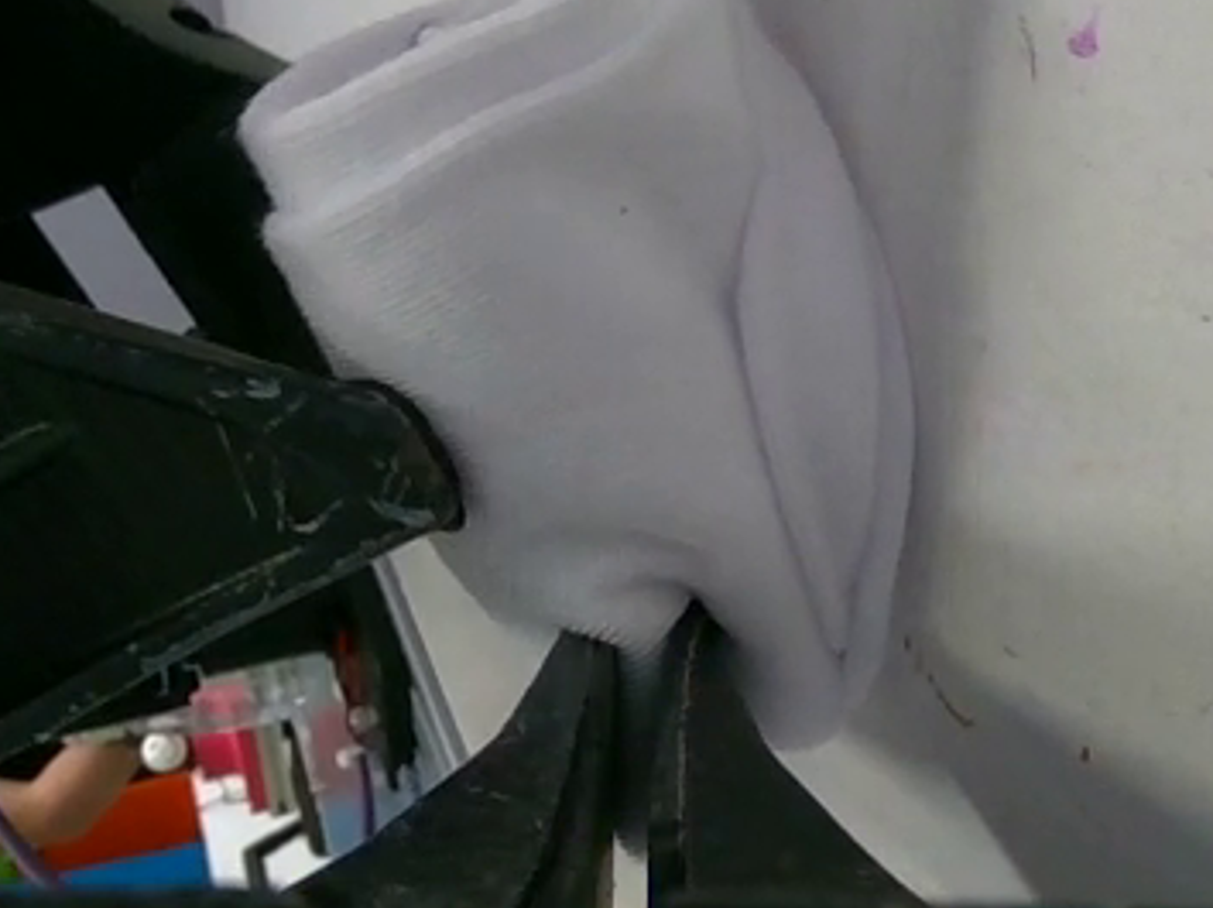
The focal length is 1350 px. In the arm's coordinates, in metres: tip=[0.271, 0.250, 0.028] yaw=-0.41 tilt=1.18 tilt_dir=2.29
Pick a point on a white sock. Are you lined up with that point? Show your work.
White sock: pixel (563, 210)
Spot straight below the gripper: (834, 602)
Error right in the picture ≈ 0.005 m (measured in the arm's xy plane; from this camera angle, the point appears left of the landing spot)
Error up in the picture ≈ 0.051 m
Picture right, in the arm's axes = (cos(yaw), sin(yaw)) = (cos(-0.41), sin(-0.41)) = (0.917, -0.399)
Picture up, in the arm's axes = (-sin(yaw), cos(yaw)) = (0.399, 0.917)
Move = error right × picture right + error up × picture up = 0.005 × (0.917, -0.399) + 0.051 × (0.399, 0.917) = (0.025, 0.045) m
New position = tip + move = (0.271, 0.250) + (0.025, 0.045) = (0.296, 0.295) m
Distance to move = √(0.025² + 0.045²) = 0.051 m
Lined up (within 0.02 m)? 0.051 ≥ 0.02, so no
